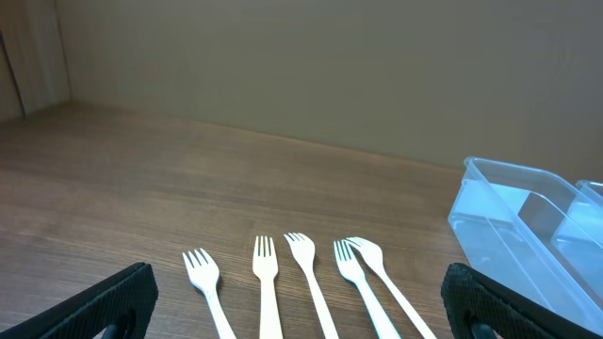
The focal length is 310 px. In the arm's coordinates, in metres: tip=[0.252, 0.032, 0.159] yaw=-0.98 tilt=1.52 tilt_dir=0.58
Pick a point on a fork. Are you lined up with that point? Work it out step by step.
Fork: at (349, 265)
Spot straight below the gripper: below the picture
Gap right in the picture ≈ 0.080 m
Gap up in the picture ≈ 0.181 m
Picture right, in the arm's axes = (cos(yaw), sin(yaw)) = (cos(-0.98), sin(-0.98)) = (0.557, -0.830)
Picture up, in the arm's axes = (-sin(yaw), cos(yaw)) = (0.830, 0.557)
Move = gap right × picture right + gap up × picture up = 0.080 × (0.557, -0.830) + 0.181 × (0.830, 0.557) = (0.195, 0.034) m
New position = tip + move = (0.252, 0.032) + (0.195, 0.034) = (0.447, 0.066) m
Length of the move = √(0.195² + 0.034²) = 0.198 m
Lined up (within 0.02 m)? 0.198 ≥ 0.02, so no
